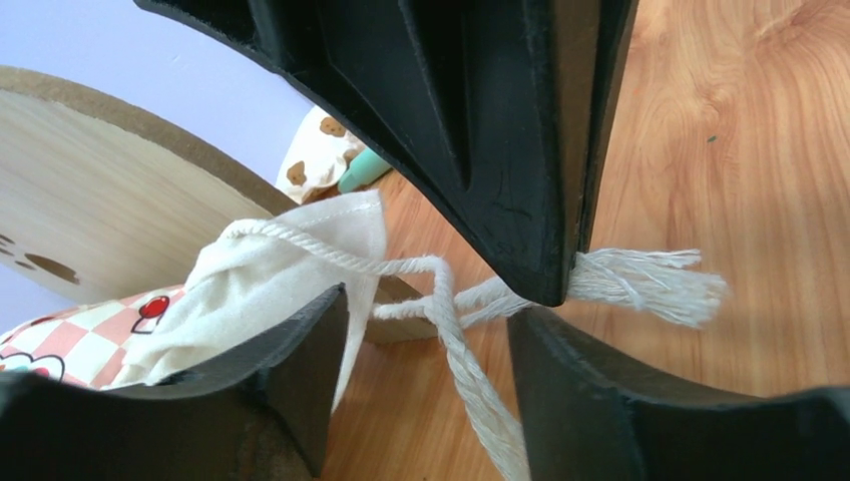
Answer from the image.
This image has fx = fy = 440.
Find which of the paw-print cutout at (30, 261) and the checkered cloth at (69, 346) is closer to the robot's fingertips.

The checkered cloth

